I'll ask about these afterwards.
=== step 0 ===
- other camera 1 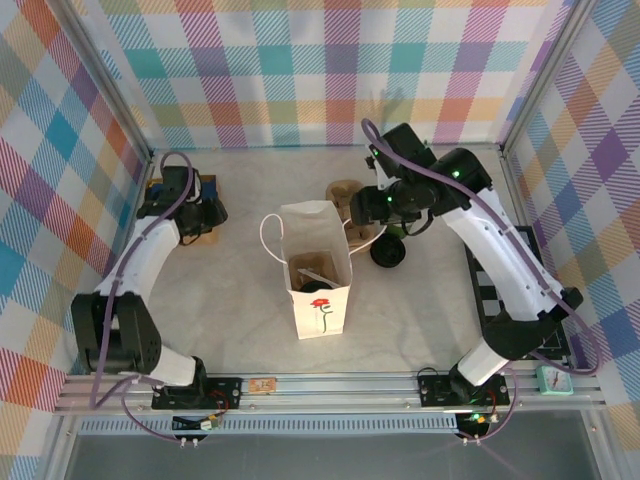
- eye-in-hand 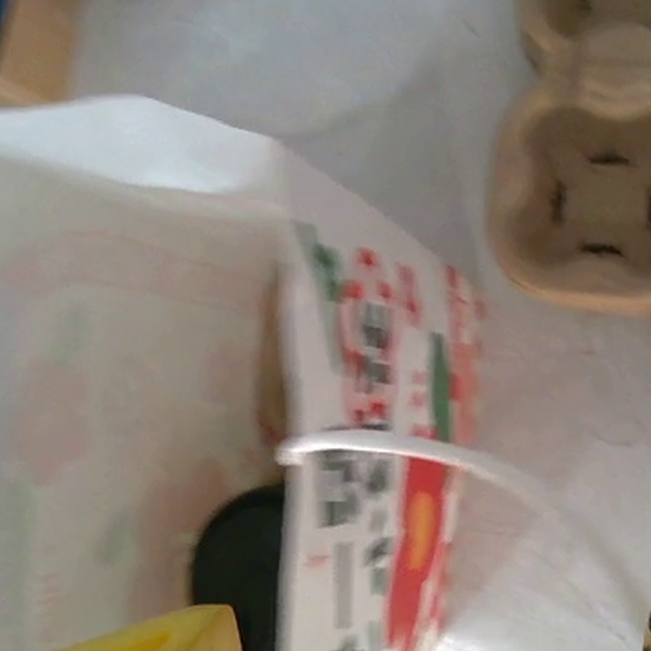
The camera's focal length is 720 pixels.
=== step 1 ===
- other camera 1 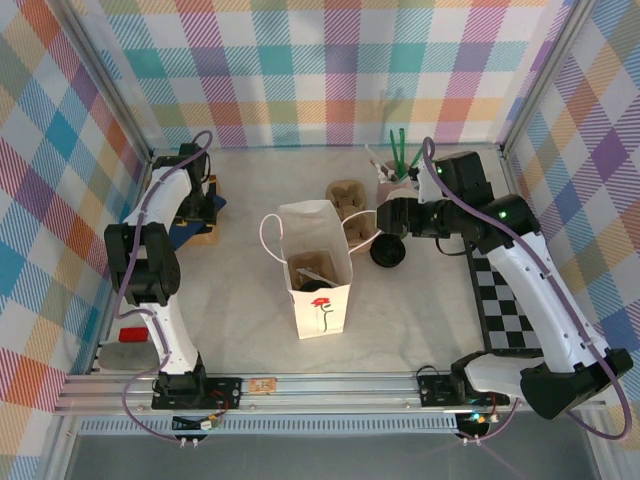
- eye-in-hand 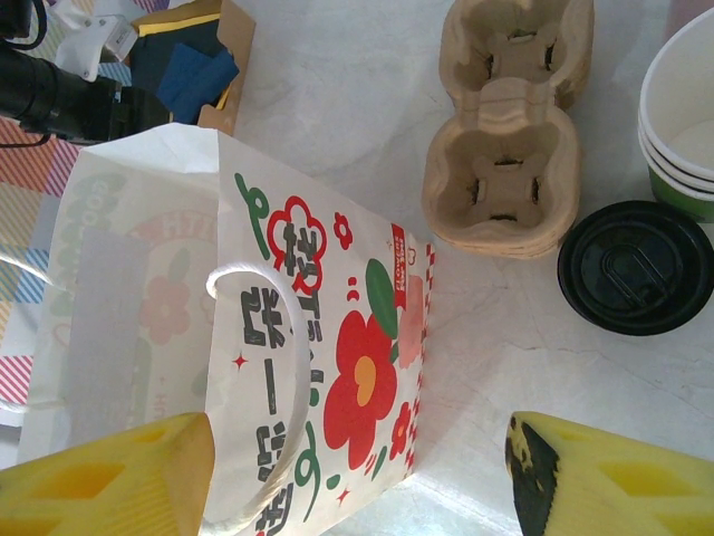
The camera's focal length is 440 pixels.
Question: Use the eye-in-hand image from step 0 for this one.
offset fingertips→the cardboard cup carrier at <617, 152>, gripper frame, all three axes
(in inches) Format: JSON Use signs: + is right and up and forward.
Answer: {"right_in": 3.6, "up_in": 0.6, "forward_in": 11.8}

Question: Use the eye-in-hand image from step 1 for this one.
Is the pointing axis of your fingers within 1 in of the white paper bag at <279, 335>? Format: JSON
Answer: {"value": false}

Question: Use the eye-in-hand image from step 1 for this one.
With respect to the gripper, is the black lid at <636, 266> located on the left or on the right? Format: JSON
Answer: {"value": "right"}

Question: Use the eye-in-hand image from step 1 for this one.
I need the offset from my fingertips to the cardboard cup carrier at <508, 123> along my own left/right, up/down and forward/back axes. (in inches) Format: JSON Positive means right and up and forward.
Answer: {"right_in": 4.3, "up_in": 1.1, "forward_in": 10.3}

